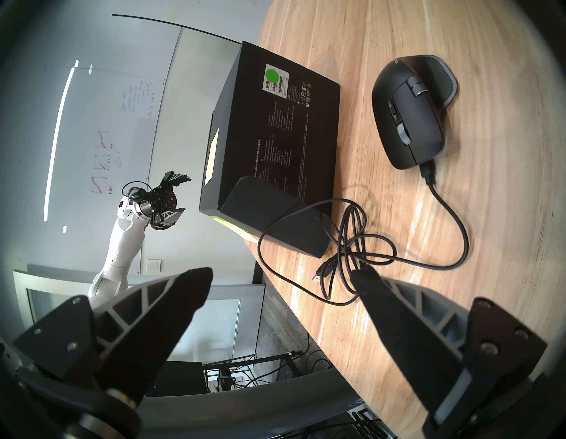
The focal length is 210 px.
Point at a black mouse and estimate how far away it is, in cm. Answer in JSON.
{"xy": [415, 89], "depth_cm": 15.3}
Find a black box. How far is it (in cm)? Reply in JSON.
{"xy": [274, 125], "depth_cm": 25.9}
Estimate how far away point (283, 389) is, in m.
0.427
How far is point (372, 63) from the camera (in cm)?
25.0
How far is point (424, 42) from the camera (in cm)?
18.1
